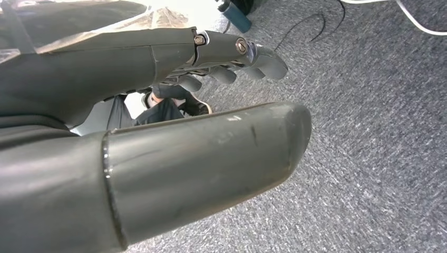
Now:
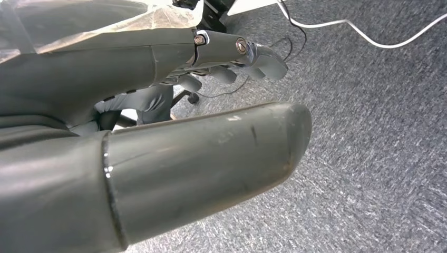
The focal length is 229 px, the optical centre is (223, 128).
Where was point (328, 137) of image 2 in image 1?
[351, 127]
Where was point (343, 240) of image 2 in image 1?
[353, 232]
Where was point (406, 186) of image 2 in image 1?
[432, 188]
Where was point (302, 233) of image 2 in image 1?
[311, 220]
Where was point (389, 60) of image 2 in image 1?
[437, 49]
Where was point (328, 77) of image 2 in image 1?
[361, 62]
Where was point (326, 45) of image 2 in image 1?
[364, 25]
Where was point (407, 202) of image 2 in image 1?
[430, 204]
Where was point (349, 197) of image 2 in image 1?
[366, 191]
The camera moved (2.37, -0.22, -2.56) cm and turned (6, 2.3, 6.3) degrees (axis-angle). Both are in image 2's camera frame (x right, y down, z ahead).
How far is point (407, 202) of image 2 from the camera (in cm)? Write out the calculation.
Match in image 1: (430, 204)
Lens distortion: small
With the camera's turn undone = (430, 204) rotated by (-6, -2.3, -6.3) degrees = (429, 205)
Parallax in x = 429 - 407 = 22 px
Pixels from centre = 429 - 223 = 206 px
Depth = (focal length * move right - pixels from centre * move ahead) / parallax = (229 * 2.37 - 206 * (-2.56)) / 22 = (542.73 - (-527.36)) / 22 = 1070.09 / 22 = 48.6 cm
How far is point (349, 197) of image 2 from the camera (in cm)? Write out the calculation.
Match in image 1: (366, 191)
Lens distortion: small
With the camera's turn undone = (366, 191) rotated by (-6, -2.3, -6.3) degrees = (365, 200)
Parallax in x = 365 - 349 = 16 px
Pixels from centre = 365 - 223 = 142 px
Depth = (focal length * move right - pixels from centre * move ahead) / parallax = (229 * 2.37 - 142 * (-2.56)) / 16 = (542.73 - (-363.52)) / 16 = 906.25 / 16 = 56.6 cm
